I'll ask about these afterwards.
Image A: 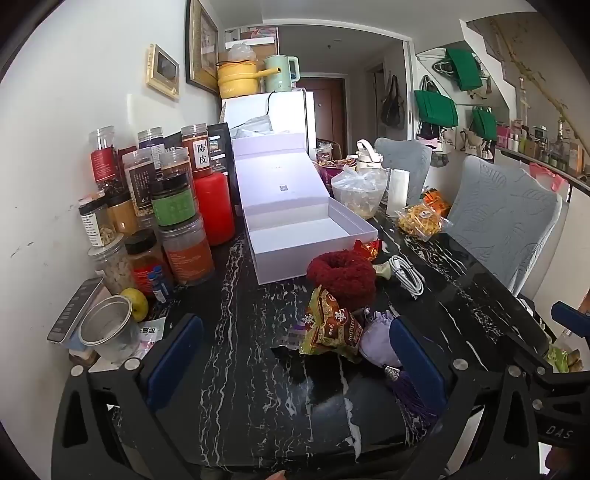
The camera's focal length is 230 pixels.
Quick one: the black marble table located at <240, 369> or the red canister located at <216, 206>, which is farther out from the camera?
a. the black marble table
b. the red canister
b. the red canister
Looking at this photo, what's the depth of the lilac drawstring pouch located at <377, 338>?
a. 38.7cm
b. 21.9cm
b. 21.9cm
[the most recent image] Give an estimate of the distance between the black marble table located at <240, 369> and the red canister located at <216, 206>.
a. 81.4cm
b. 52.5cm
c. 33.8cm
c. 33.8cm
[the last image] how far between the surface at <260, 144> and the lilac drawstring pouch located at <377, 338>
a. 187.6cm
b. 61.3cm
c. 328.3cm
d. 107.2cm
b. 61.3cm
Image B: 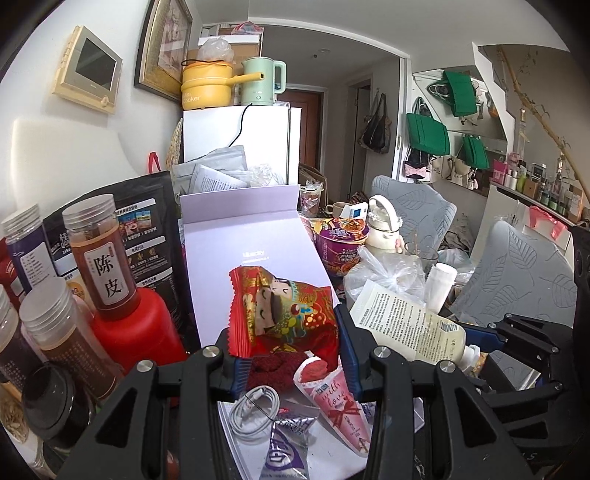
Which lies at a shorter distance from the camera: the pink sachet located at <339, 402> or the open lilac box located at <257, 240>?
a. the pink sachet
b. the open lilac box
a. the pink sachet
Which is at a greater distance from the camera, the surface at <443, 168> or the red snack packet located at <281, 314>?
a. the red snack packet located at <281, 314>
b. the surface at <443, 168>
b. the surface at <443, 168>
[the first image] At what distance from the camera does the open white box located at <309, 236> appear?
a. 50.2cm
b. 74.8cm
a. 50.2cm
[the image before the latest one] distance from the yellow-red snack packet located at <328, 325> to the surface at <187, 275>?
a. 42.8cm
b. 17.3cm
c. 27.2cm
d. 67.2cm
c. 27.2cm
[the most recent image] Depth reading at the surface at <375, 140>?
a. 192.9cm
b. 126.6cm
a. 192.9cm
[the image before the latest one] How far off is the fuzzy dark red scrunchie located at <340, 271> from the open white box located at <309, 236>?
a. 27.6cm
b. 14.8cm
a. 27.6cm
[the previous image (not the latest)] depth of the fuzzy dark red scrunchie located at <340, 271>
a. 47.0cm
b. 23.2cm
b. 23.2cm
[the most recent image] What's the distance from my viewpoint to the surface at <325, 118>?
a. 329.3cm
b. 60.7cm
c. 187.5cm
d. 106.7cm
a. 329.3cm
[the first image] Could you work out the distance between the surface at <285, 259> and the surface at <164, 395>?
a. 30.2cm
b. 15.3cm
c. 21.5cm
a. 30.2cm
